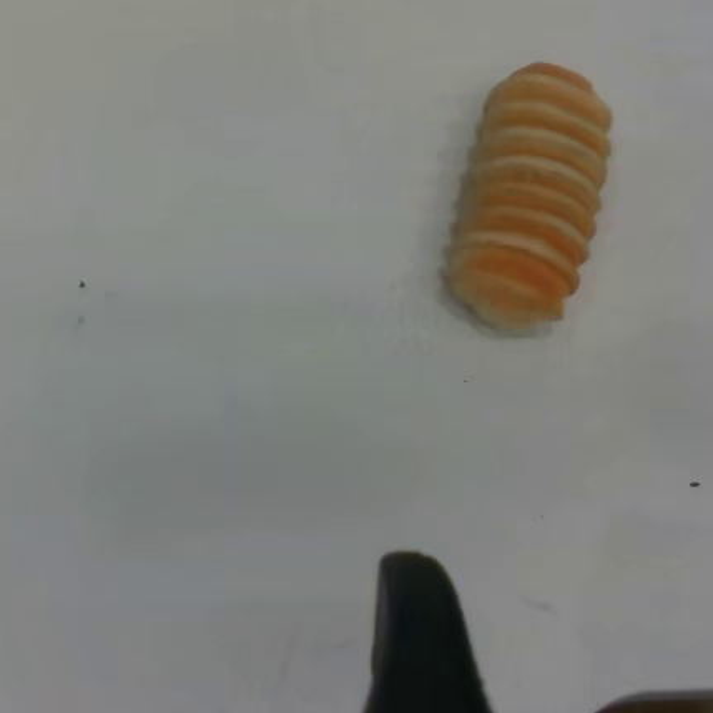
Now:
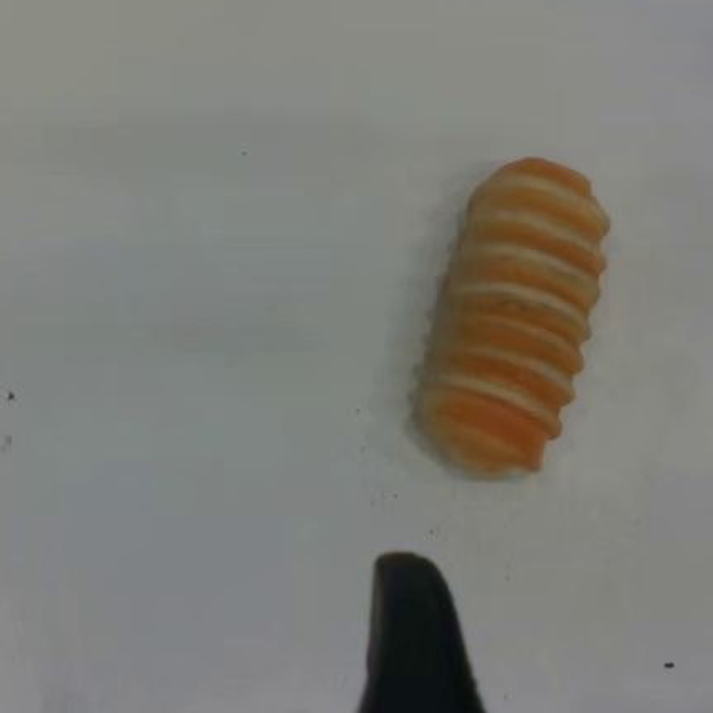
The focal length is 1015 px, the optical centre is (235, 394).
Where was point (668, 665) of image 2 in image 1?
[693, 485]
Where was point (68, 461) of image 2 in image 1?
[135, 335]
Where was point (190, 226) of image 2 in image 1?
[235, 142]
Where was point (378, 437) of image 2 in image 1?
[413, 306]
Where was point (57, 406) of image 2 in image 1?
[123, 291]
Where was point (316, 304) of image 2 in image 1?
[351, 201]
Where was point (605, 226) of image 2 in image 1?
[608, 117]
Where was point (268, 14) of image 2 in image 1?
out of view
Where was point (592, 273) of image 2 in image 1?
[599, 153]
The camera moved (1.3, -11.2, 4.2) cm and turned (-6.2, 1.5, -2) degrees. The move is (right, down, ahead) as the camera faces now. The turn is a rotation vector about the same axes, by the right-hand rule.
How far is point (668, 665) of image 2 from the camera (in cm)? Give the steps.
Match in image 1: (693, 485)
Lens distortion: small
Without the rotation = (693, 485) rotated by (6.2, -1.5, 2) degrees = (658, 390)
Parallax in y = 390 − 665 = -275 px
Pixels from centre = 390 − 394 = -4 px
Depth = (focal length × move down − pixels from centre × move ahead) ÷ parallax = (1015 × (-11.2) − (-4) × 4.2) ÷ (-275) = (-11368 − (-16.8)) ÷ (-275) = -11351.2 ÷ (-275) = 41.3 cm
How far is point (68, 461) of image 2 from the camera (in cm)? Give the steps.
Match in image 1: (135, 335)
Lens distortion: small
Without the rotation = (135, 335) rotated by (6.2, -1.5, 2) degrees = (111, 219)
Parallax in y = 219 − 461 = -242 px
Pixels from centre = 219 − 394 = -175 px
Depth = (focal length × move down − pixels from centre × move ahead) ÷ parallax = (1015 × (-11.2) − (-175) × 4.2) ÷ (-242) = (-11368 − (-735)) ÷ (-242) = -10633 ÷ (-242) = 43.9 cm
